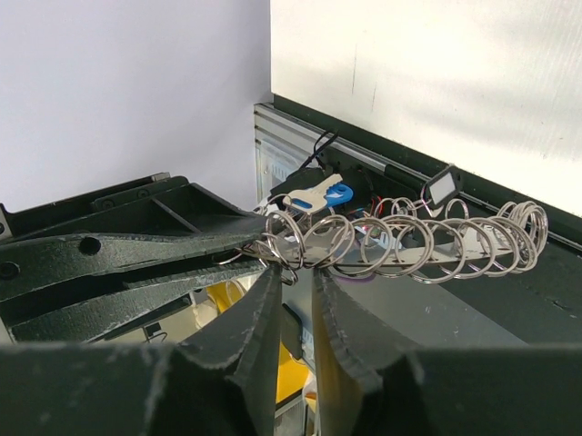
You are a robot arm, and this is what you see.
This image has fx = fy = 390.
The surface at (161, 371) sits 0.031m from the camera.
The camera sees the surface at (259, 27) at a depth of 0.707m.
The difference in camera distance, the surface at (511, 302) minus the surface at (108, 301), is 0.264m.
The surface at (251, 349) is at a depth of 0.070m.
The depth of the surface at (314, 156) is 0.590m.
